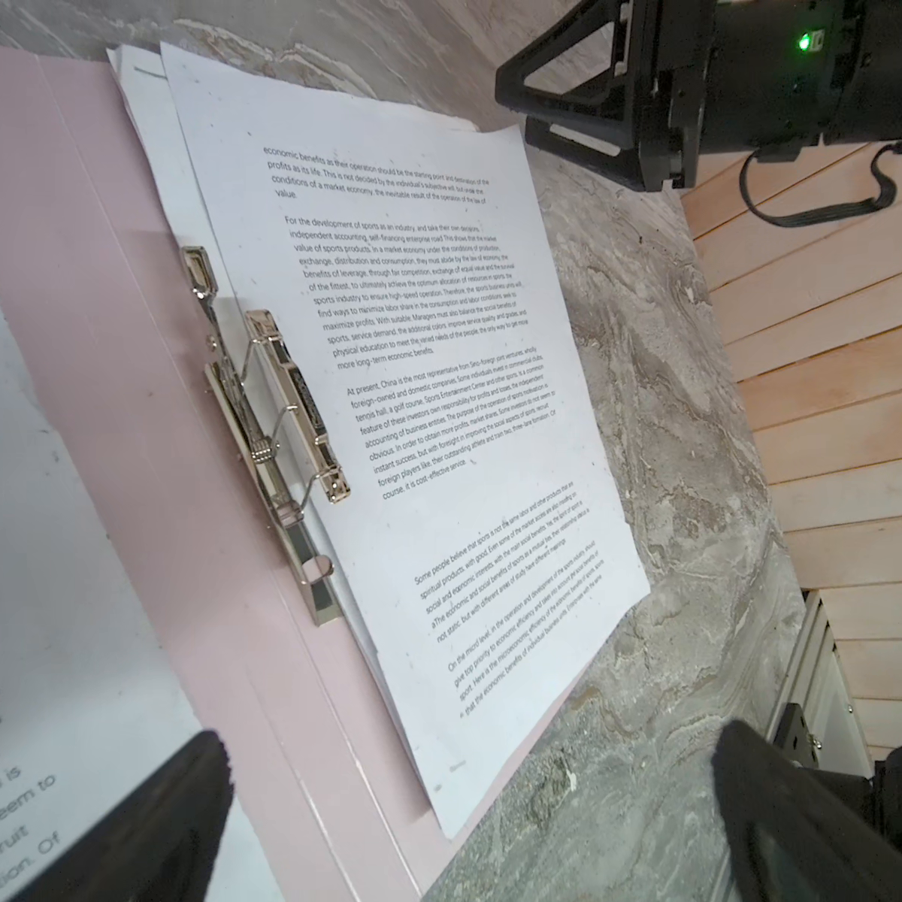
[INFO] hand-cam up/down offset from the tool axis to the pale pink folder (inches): 4.2 up
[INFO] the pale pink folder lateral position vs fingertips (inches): 5.4 to the left
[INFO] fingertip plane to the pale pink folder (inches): 4.8
